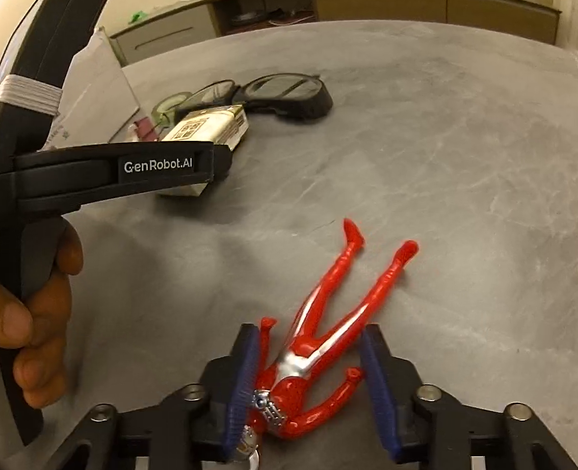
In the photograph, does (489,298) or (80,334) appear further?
(80,334)

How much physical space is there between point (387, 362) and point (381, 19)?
144.0cm

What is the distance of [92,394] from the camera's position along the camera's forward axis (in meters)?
0.131

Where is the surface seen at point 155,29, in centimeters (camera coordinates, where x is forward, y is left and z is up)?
(126.5, 70.3, 106.6)

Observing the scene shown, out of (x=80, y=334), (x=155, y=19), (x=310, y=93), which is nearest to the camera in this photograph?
(x=80, y=334)

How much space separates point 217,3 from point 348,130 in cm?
150.4

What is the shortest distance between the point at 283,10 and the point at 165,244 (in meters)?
1.621

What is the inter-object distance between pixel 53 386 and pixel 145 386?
50mm

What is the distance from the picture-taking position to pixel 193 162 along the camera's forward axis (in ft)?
0.418

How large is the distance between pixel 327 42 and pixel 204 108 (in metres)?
0.222

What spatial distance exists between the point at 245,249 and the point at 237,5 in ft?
5.795

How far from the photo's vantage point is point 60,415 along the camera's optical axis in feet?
0.409

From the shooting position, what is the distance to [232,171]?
211 millimetres

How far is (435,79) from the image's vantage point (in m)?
0.250

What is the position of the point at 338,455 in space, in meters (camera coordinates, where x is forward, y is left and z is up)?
(0.098, -0.018, -0.085)

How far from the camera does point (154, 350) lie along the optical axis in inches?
5.58

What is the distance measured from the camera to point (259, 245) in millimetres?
168

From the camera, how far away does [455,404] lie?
0.210 feet

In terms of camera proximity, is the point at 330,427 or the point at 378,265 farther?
the point at 378,265

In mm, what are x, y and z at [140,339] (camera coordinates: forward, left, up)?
(147, 79, -54)

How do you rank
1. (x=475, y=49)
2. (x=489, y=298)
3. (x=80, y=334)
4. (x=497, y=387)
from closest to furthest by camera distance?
(x=497, y=387) < (x=489, y=298) < (x=80, y=334) < (x=475, y=49)

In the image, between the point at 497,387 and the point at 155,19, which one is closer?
the point at 497,387

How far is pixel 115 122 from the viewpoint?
0.300m
